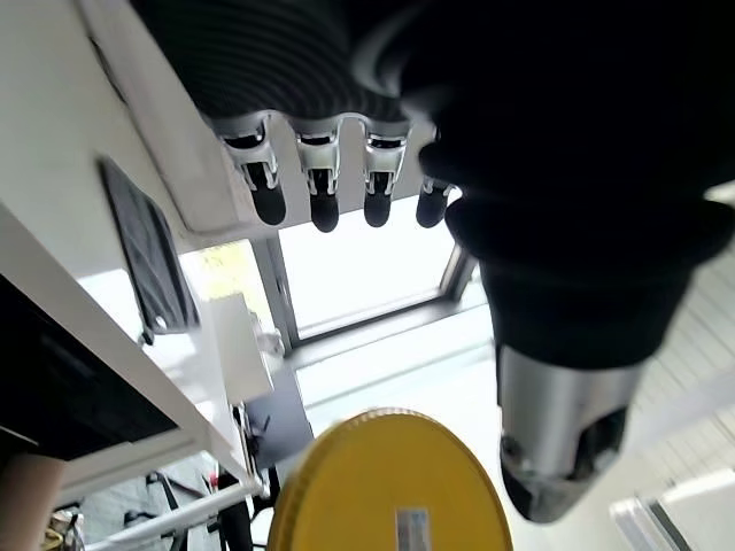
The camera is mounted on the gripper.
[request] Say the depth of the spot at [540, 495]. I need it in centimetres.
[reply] 7.0
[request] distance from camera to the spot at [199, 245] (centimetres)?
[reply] 92.1
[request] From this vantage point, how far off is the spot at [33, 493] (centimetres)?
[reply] 42.2
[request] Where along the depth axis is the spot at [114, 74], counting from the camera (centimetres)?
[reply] 59.7
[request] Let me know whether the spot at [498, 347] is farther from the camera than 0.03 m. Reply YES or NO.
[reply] YES
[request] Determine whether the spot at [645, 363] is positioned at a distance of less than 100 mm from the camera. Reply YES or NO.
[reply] YES
